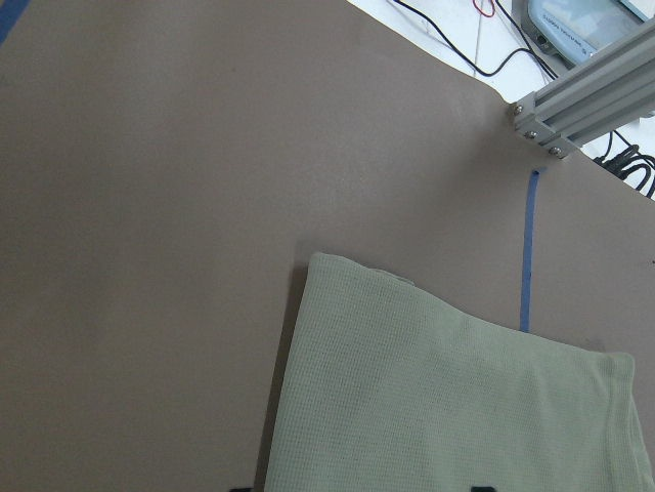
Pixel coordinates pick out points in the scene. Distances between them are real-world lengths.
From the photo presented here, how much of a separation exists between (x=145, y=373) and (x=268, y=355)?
0.219 ft

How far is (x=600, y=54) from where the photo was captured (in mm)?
371

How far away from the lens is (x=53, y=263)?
23.4cm

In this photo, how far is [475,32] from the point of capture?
64.3cm

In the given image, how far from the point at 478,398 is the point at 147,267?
23.7 cm

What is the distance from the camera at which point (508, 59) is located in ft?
2.17

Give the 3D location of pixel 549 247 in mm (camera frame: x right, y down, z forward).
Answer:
(196, -1, 422)

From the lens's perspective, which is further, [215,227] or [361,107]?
[361,107]

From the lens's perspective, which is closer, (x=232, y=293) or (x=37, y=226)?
(x=37, y=226)

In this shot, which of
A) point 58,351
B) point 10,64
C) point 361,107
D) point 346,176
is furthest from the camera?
point 361,107

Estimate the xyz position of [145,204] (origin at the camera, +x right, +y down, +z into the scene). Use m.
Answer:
(-0.101, -0.024, 0.263)

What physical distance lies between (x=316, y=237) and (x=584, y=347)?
264 millimetres

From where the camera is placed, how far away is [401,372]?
31.0 cm

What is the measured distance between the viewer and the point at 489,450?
326 millimetres

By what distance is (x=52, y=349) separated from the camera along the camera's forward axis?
22.4cm

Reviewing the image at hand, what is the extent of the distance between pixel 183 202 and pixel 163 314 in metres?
0.07

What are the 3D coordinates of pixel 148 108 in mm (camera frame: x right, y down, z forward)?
(-105, -82, 279)

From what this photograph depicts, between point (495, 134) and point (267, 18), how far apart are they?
221 mm

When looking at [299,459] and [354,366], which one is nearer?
[299,459]

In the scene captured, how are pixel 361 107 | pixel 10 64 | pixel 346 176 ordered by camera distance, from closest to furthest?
1. pixel 10 64
2. pixel 346 176
3. pixel 361 107

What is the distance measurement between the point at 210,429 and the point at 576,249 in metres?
0.36

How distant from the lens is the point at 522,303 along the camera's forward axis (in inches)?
15.20

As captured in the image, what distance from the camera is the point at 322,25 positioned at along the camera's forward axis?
36.3cm
